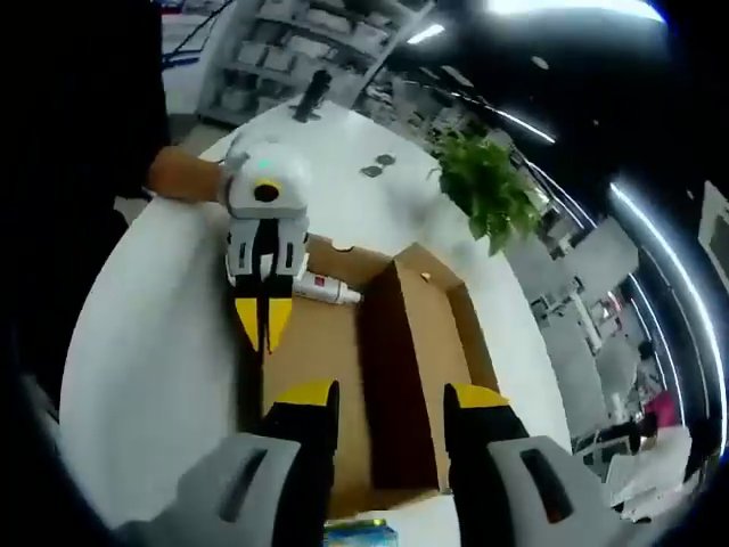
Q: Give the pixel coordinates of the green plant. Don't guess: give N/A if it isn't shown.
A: <490, 182>
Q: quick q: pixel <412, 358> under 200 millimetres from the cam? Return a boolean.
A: false
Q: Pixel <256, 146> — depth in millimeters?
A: The depth is 164 millimetres.
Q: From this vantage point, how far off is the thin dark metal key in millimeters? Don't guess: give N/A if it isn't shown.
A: N/A
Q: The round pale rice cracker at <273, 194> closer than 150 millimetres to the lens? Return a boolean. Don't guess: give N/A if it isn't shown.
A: N/A
